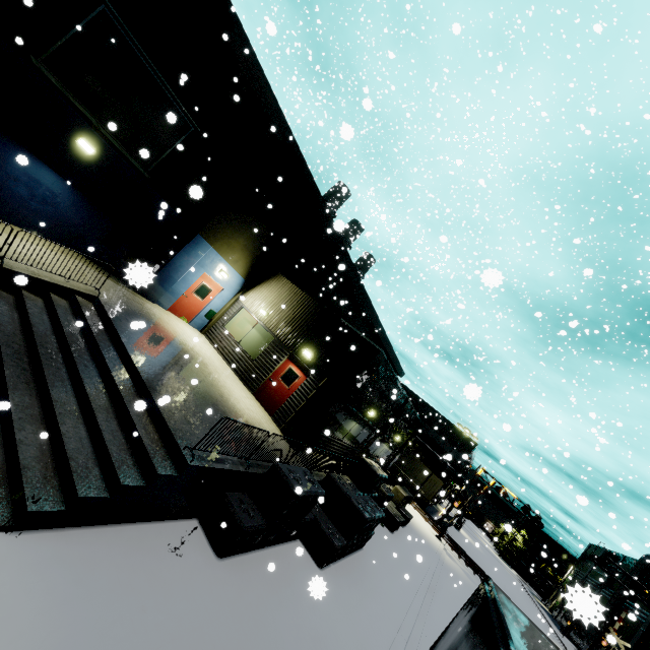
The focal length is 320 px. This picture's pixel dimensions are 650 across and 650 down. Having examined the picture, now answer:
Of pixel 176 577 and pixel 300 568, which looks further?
pixel 300 568

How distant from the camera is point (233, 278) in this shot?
1642cm

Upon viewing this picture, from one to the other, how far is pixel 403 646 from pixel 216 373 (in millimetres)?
10512

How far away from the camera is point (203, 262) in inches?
586

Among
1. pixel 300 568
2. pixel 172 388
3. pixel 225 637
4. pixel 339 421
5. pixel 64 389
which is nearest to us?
pixel 225 637

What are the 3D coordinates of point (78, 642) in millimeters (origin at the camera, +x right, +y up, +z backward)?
(-2945, -3796, -3887)

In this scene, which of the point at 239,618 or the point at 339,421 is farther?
the point at 339,421

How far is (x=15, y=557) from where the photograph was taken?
4.11m

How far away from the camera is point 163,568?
18.4 ft

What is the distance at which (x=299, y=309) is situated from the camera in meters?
15.4

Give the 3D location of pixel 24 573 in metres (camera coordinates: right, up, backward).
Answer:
(-3.73, -3.09, -4.04)

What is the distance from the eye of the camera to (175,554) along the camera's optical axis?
6.03 m

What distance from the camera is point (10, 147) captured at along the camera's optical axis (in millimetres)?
9297

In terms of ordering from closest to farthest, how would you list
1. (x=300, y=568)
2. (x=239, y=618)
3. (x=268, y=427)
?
(x=239, y=618) < (x=300, y=568) < (x=268, y=427)

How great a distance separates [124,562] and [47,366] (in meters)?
4.08

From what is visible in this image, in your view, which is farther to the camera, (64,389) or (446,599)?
(446,599)

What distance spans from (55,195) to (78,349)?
638 centimetres

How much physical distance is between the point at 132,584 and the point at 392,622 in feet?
30.3

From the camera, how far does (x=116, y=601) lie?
4578mm

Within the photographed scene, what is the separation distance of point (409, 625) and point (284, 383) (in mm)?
9416

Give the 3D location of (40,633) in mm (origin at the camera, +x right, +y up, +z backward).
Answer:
(-3231, -3496, -3686)

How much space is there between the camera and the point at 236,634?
5629 mm

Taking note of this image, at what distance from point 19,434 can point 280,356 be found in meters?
9.83
